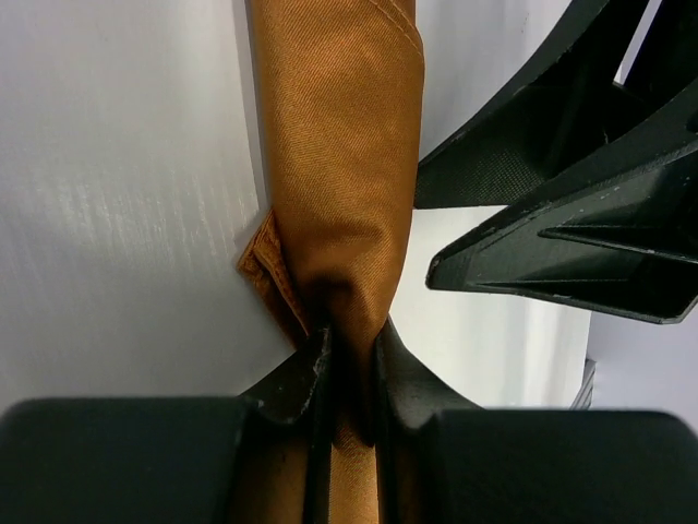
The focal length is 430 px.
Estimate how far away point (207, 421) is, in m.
0.033
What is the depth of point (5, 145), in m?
0.076
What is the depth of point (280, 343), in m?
0.135
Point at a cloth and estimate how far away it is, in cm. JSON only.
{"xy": [340, 62], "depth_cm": 11.8}
